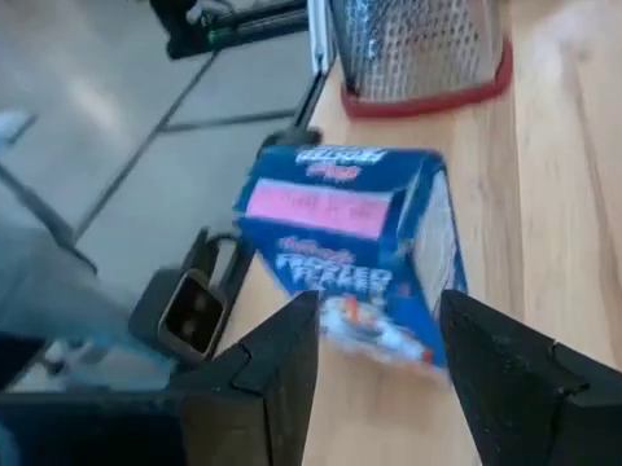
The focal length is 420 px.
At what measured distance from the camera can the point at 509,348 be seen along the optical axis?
69mm

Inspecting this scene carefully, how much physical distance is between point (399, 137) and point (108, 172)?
7.074 ft

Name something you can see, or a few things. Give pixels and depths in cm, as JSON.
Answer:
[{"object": "red-framed silvery grater", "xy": [420, 52], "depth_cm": 32.9}, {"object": "carton", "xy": [355, 240], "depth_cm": 13.0}]

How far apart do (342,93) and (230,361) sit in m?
0.37

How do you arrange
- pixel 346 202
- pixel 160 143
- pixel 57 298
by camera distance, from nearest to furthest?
pixel 346 202, pixel 57 298, pixel 160 143

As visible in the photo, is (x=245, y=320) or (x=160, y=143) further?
(x=160, y=143)

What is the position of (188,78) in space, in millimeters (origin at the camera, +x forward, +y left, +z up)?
(2652, 756, 964)

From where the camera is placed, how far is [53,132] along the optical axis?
2.80 meters

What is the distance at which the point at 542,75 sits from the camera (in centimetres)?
33.2

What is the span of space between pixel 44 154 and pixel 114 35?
1.65 m

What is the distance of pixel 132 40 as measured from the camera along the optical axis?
3.49 m

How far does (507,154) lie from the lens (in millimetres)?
291

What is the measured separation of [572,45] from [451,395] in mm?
317

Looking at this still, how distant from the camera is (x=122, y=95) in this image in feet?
9.33

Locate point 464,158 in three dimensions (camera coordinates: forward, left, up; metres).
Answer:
(0.303, -0.114, 0.055)

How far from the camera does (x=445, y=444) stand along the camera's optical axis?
19.1 cm

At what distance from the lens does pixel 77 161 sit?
2.41m

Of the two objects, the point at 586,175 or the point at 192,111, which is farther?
the point at 192,111
